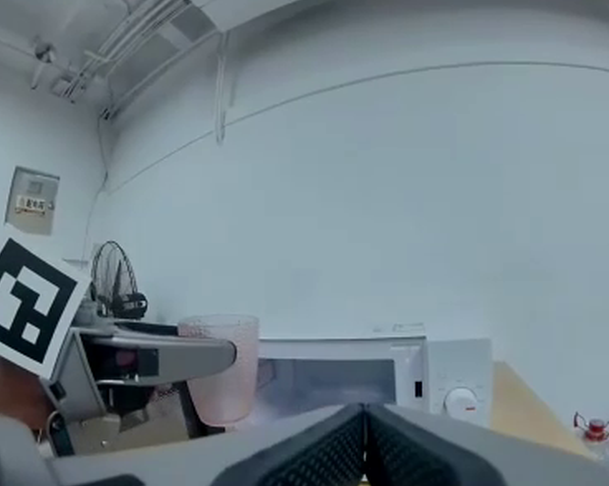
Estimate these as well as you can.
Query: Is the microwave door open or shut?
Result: Shut
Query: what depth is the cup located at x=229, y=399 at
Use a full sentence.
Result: Seen from the camera, the cup located at x=229, y=399 lies at a depth of 208mm.
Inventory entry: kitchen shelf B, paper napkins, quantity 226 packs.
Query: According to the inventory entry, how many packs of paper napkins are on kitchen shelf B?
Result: 226 packs
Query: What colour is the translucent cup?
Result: The cup is pale pink.
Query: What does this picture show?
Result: A wide-angle view of a room with pale walls shows a gripper holding a translucent cup near a white microwave, with a black fan and a black-and-white square marker to the left.
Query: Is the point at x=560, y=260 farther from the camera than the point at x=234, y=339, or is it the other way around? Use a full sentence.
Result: Given the point at x=560, y=260 and the point at x=234, y=339, the farther one from the lens is the point at x=560, y=260.
